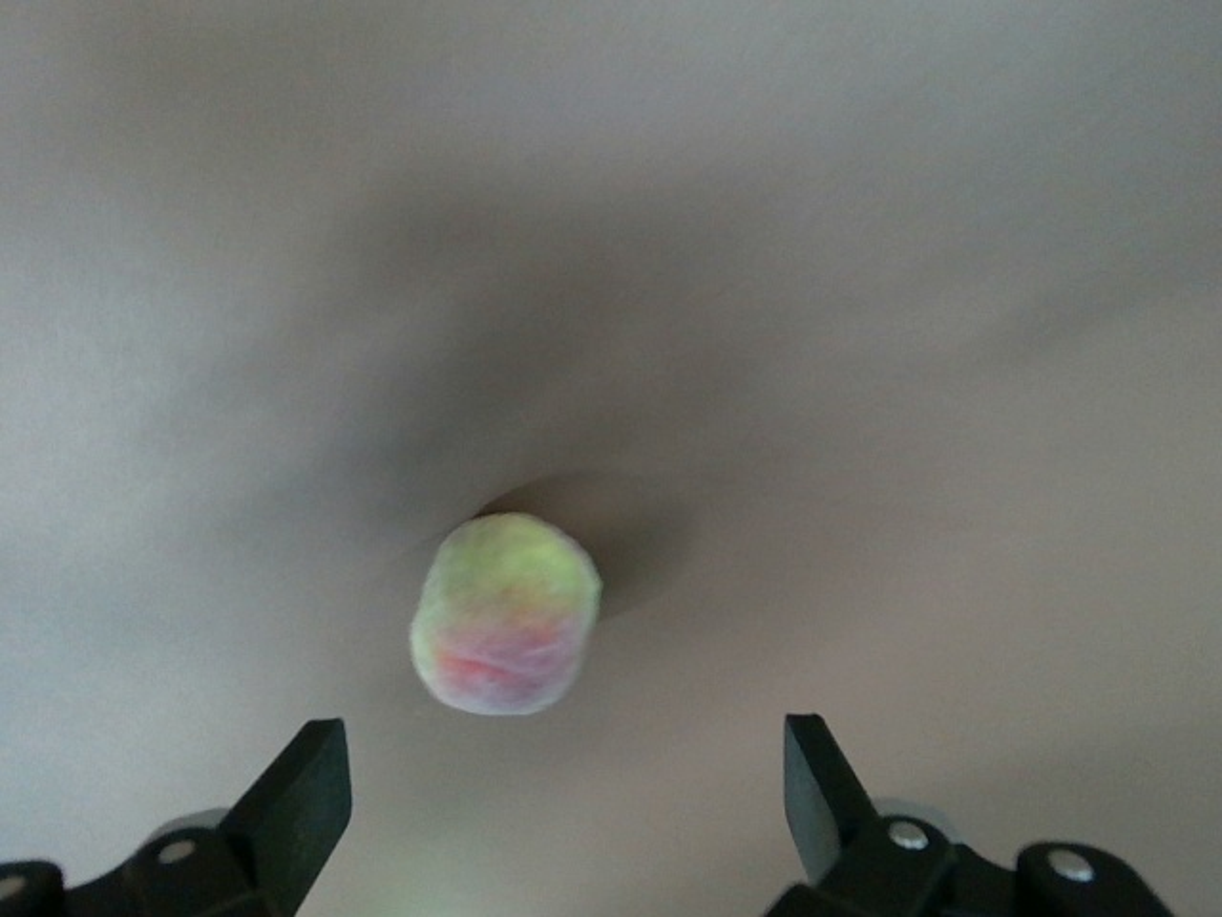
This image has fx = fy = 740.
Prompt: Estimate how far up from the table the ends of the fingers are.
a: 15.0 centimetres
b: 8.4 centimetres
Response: a

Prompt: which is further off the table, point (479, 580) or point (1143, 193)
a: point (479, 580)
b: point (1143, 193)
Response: a

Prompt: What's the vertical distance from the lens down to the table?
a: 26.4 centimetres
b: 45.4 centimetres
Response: a

